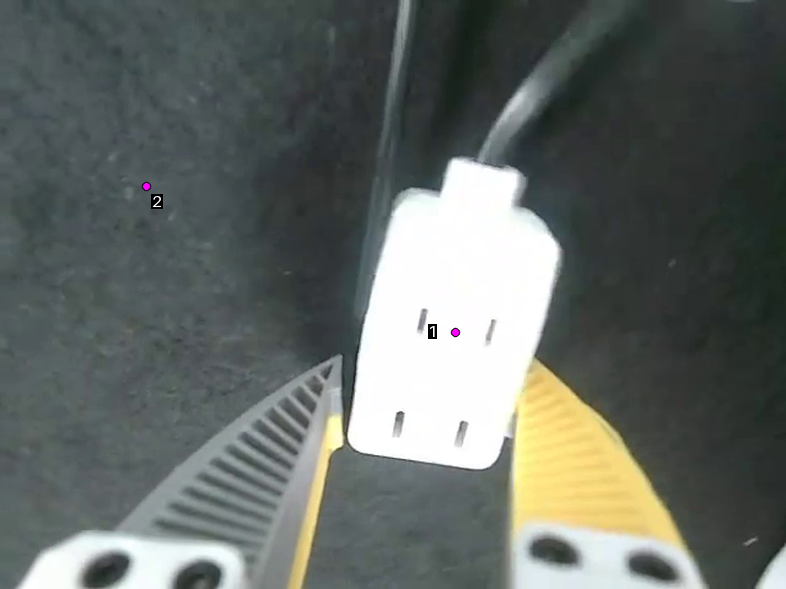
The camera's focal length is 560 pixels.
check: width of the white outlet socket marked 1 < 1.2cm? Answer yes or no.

No

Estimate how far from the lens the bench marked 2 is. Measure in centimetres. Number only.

10.6

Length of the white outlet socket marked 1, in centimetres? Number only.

5.5

